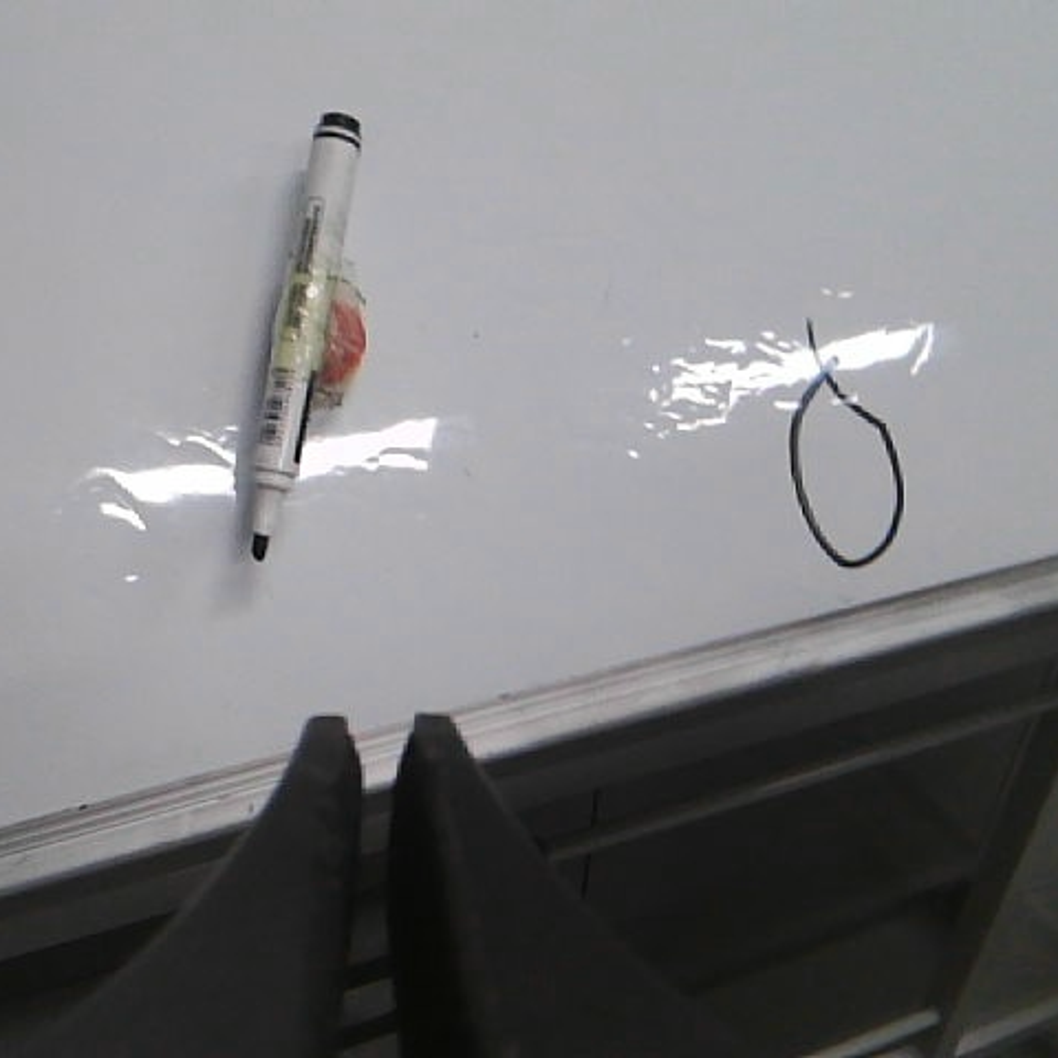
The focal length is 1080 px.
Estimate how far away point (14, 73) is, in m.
0.329
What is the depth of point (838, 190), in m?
0.407
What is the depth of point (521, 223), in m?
0.373
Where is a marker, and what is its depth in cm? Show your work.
Position in the image: (303, 314)
Endpoints: (255, 555), (343, 114)
Apparent size = √((343 − 255)² + (555 − 114)²) = 450 px
True size ≈ 13.5 cm
Depth = focal length × true size / apparent size = 1080 × 13.5 / 450 = 32.4 cm
